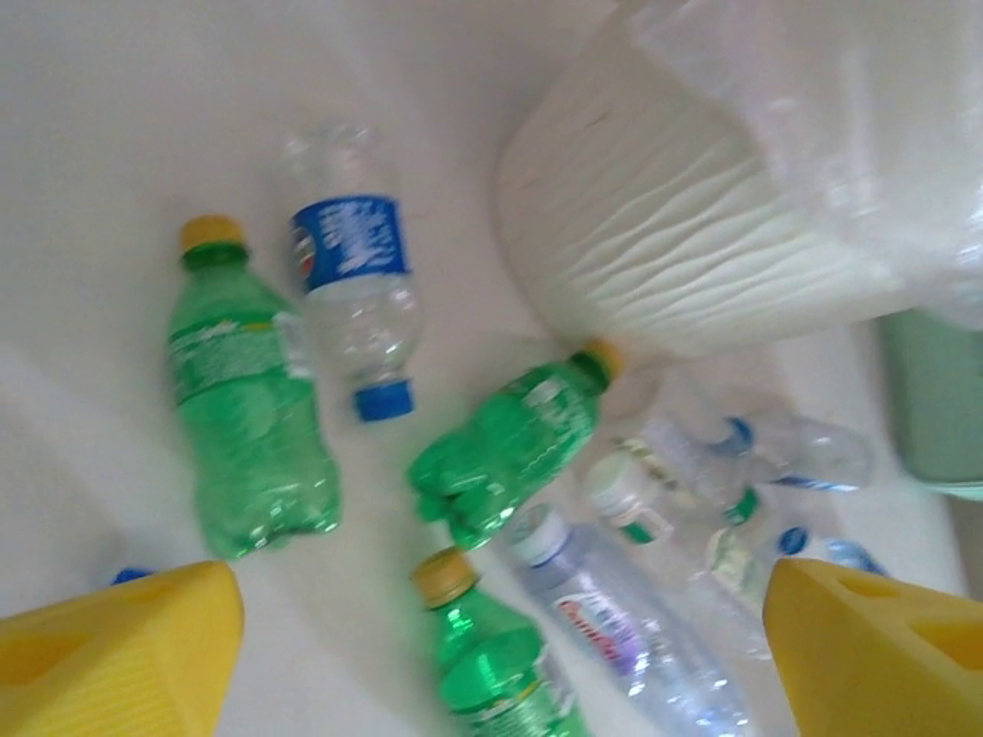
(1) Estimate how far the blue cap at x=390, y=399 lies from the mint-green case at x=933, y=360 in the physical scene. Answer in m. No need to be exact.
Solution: I get 0.59 metres.
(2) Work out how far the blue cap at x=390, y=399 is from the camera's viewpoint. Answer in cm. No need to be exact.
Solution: Estimated at 31 centimetres.
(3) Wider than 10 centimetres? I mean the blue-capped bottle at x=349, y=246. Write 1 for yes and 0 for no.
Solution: 0
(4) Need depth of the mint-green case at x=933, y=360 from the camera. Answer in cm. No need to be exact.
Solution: About 62 centimetres from the camera.
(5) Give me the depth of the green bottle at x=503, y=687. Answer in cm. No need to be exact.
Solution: It's about 28 centimetres away.
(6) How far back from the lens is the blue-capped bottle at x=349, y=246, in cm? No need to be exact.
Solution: I'd estimate 30 centimetres.
